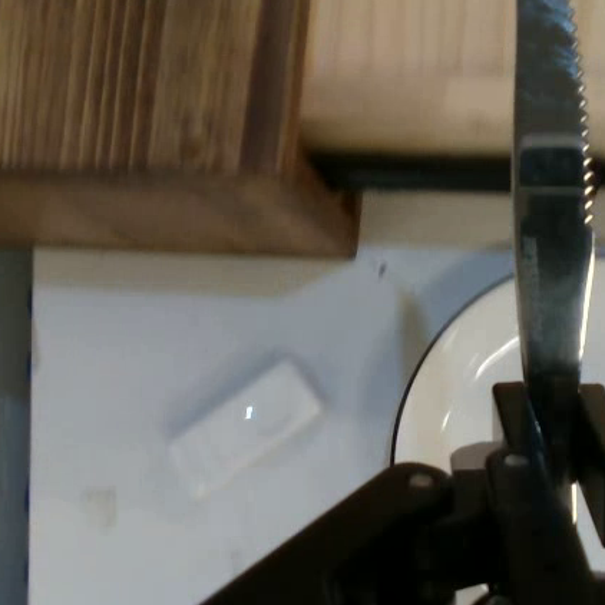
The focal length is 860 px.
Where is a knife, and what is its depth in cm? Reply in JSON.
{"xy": [552, 177], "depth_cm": 15.7}
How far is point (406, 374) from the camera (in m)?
0.42
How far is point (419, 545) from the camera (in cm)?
12.9
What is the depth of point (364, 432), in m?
0.41
